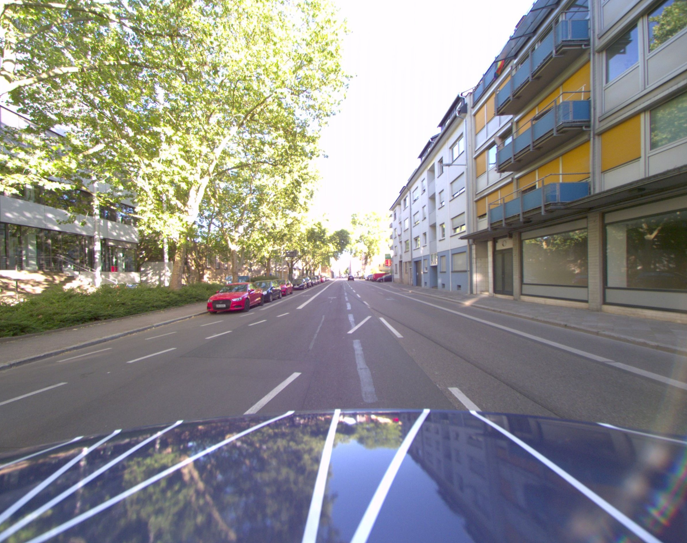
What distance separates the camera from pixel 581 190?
9267 millimetres

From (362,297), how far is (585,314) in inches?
460

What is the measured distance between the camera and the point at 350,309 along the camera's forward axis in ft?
42.0

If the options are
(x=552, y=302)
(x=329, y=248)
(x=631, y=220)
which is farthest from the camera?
(x=329, y=248)

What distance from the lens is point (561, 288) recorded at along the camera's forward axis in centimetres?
1067

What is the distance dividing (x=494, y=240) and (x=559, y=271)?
11.0ft

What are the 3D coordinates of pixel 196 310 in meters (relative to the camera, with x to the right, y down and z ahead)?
(-7.72, 2.07, 13.62)

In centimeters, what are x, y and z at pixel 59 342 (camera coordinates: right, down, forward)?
(-787, 197, 708)

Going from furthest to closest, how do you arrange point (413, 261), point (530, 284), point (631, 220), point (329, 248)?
point (329, 248)
point (413, 261)
point (530, 284)
point (631, 220)

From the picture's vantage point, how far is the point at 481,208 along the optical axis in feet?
54.4

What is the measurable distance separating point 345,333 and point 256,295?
25.9 feet

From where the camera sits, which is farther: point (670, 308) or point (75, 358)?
point (670, 308)

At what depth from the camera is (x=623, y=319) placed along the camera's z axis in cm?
831

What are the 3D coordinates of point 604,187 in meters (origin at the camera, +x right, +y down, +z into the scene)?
(8.66, -2.77, 9.00)

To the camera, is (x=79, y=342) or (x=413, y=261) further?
(x=413, y=261)

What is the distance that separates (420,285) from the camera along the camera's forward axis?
101ft

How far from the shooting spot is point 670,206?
722cm

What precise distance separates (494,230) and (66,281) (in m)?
24.2

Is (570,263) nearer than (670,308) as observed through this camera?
No

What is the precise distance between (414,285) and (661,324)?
24871mm

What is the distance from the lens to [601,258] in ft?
29.6

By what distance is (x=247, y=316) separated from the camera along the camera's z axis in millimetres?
11845

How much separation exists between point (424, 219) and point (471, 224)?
10.8 m
